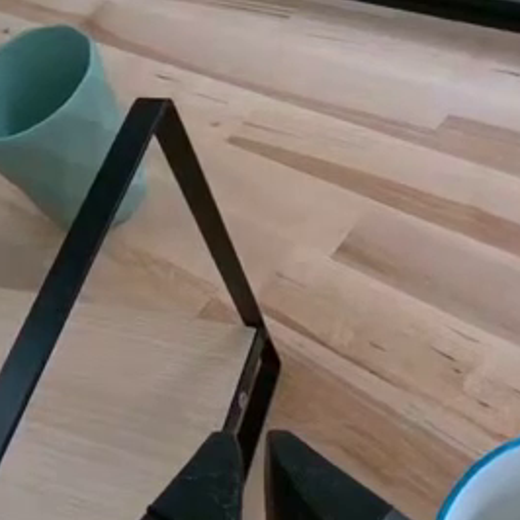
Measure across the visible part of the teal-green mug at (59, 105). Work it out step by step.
Real span ≈ 8.1 cm
Endpoints: (1, 171), (100, 60)
Apparent span = sqrt((100 - 1)^2 + (171 - 60)^2) = 149 px
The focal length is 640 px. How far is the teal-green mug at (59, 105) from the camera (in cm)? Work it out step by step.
Depth = focal length * real span / apparent span = 640 * 8.1 / 149 = 34.8 cm
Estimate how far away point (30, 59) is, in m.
0.379
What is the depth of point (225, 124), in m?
0.423
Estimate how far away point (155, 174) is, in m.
0.423
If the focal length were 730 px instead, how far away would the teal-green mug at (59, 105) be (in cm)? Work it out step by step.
Depth = focal length * real span / apparent span = 730 * 8.1 / 149 = 39.7 cm
